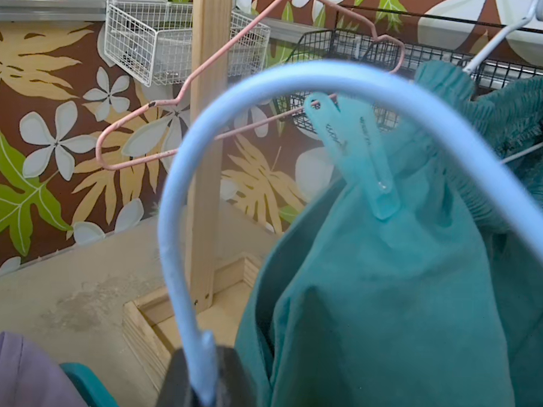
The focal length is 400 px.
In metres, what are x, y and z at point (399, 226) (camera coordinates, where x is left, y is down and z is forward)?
(-0.048, 0.007, 0.173)

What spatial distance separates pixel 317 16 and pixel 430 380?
2.060 feet

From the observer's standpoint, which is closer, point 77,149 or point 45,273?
point 45,273

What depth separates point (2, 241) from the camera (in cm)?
66.3

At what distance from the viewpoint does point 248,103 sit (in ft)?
0.195

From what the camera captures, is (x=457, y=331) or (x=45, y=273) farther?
(x=45, y=273)

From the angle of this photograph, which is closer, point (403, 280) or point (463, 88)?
point (403, 280)

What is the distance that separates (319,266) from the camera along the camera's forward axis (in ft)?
0.543

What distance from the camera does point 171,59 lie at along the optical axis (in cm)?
57.7

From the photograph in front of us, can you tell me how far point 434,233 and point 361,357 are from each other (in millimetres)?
55

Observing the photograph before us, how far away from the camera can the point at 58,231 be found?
0.746 m

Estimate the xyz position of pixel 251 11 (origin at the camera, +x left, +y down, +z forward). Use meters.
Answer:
(0.043, -0.366, 0.783)

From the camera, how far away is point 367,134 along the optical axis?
16.6 cm

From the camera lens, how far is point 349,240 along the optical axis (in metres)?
0.169

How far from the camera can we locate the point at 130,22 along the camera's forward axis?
2.083 ft

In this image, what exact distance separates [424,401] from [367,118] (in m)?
0.111

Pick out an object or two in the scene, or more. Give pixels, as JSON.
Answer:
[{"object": "thin blue hanger", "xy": [313, 82]}]

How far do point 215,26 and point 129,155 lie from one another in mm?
440
